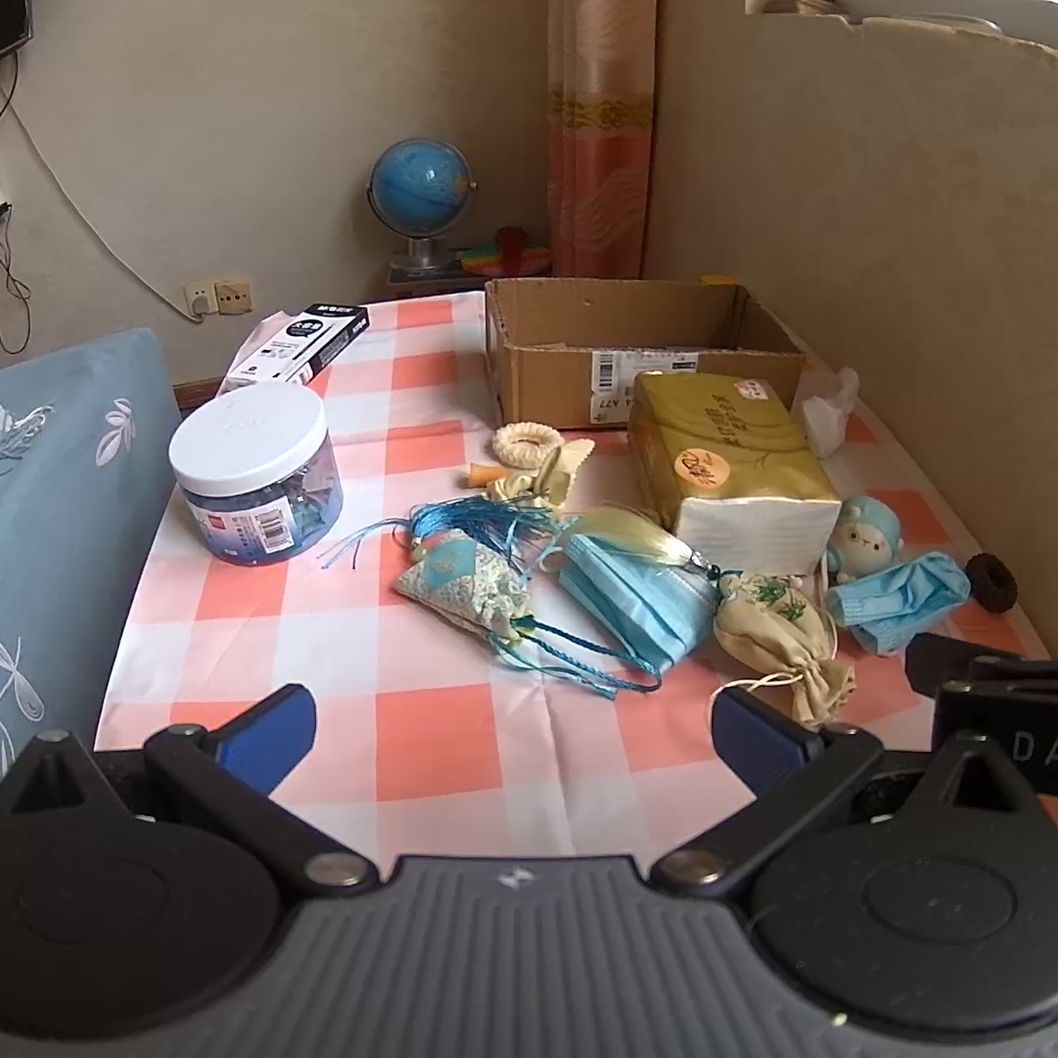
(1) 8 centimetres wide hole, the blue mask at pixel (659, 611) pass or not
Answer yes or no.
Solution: yes
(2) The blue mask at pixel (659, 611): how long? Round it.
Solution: 8 centimetres
